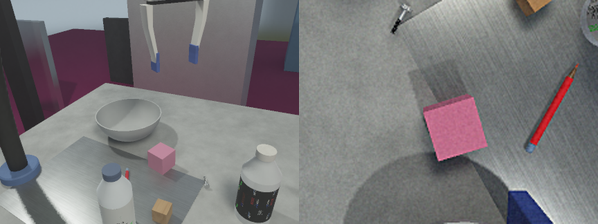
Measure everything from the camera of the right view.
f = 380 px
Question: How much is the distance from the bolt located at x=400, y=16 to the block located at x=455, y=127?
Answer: 118 millimetres

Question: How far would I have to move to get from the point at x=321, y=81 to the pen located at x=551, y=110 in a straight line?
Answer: 229 millimetres

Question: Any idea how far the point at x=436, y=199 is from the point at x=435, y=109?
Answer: 109 millimetres

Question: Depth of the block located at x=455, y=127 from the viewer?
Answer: 335 millimetres

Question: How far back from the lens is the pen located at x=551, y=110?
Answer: 379 millimetres

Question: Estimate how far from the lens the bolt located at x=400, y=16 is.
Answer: 359 millimetres

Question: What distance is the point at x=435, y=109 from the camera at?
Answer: 332 millimetres

